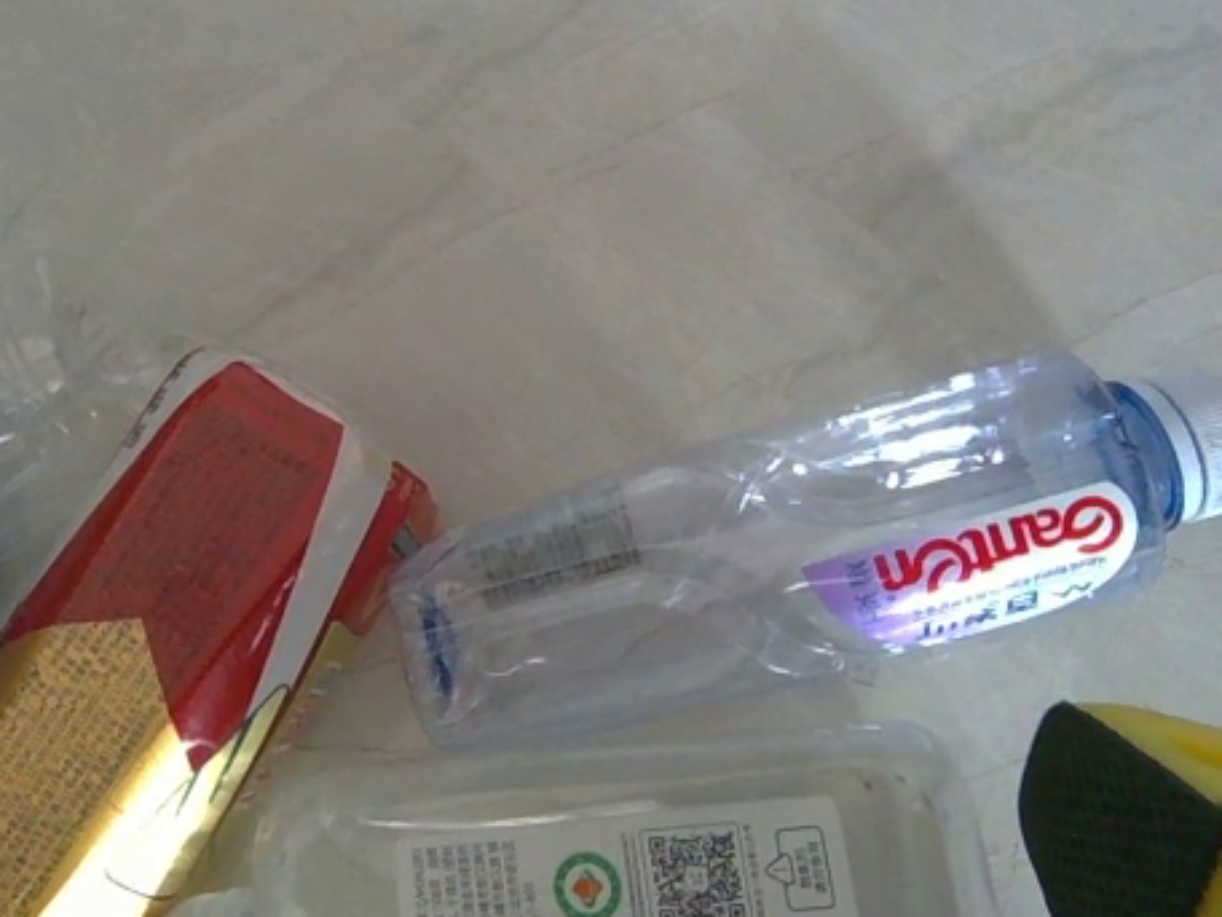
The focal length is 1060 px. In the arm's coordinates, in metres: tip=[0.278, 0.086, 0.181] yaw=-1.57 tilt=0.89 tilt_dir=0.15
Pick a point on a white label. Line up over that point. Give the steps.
White label: at (692, 907)
Going straight down, the gripper lands at: (613, 802)
Offset right in the picture ≈ 0.014 m
Offset up in the picture ≈ -0.018 m
Picture right, in the arm's axes = (cos(yaw), sin(yaw)) = (cos(-1.57), sin(-1.57)) = (0.001, -1.000)
Picture up, in the arm's axes = (-sin(yaw), cos(yaw)) = (1.000, 0.001)
Move = offset right × picture right + offset up × picture up = 0.014 × (0.001, -1.000) + (-0.018) × (1.000, 0.001) = (-0.018, -0.014) m
New position = tip + move = (0.278, 0.086) + (-0.018, -0.014) = (0.260, 0.072) m
Length of the move = √((-0.018)² + (-0.014)²) = 0.023 m
Lined up before the move (within 0.02 m)? 0.023 ≥ 0.02, so no
